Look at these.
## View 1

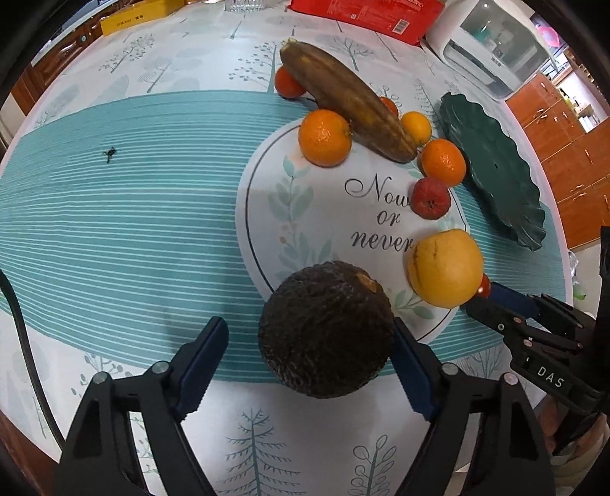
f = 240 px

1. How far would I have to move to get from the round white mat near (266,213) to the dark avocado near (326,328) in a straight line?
~0.094 metres
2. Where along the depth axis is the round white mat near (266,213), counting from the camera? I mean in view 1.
~0.146 metres
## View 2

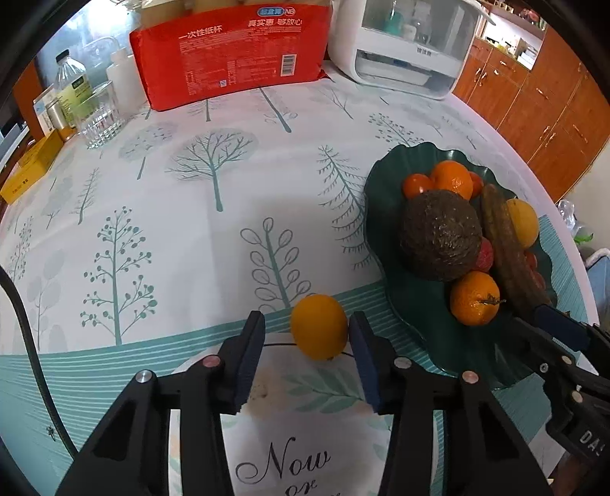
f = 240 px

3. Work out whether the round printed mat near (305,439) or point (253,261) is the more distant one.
point (253,261)
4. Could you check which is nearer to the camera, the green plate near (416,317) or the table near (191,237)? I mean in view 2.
the green plate
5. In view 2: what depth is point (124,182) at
~0.185 metres
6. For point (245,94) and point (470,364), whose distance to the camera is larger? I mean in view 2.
point (245,94)
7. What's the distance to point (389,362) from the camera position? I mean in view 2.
~0.077 metres
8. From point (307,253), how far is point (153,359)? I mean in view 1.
~0.117 metres
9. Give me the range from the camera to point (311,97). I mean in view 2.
~0.279 metres
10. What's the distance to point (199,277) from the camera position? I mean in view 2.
~0.149 metres
